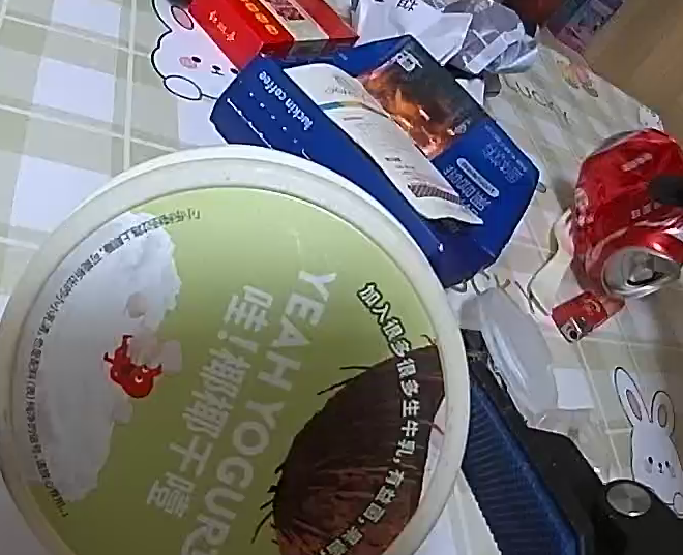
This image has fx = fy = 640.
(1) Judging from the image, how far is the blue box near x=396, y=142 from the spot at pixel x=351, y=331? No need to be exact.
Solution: 21 centimeters
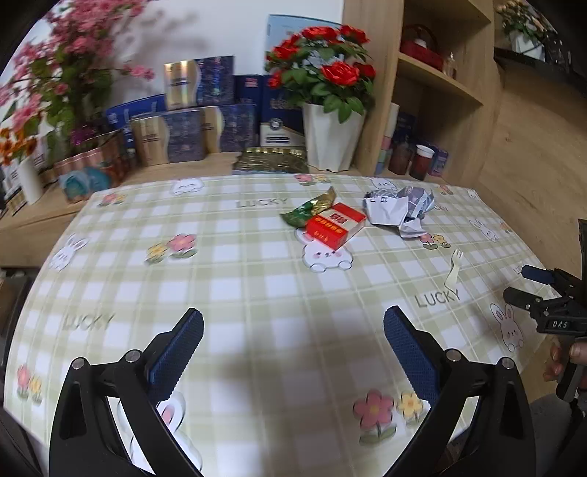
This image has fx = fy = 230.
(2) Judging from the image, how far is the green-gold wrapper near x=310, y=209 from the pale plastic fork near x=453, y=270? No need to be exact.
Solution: 26 centimeters
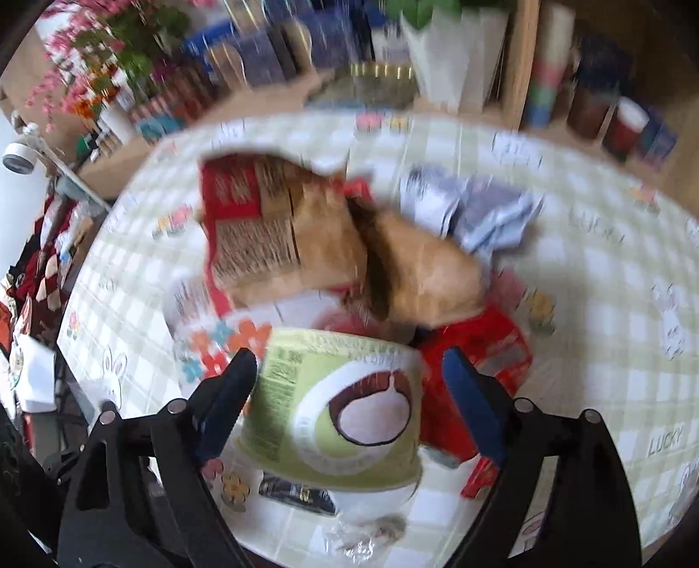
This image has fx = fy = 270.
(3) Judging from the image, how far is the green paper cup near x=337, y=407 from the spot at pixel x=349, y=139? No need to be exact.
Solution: 33 centimeters
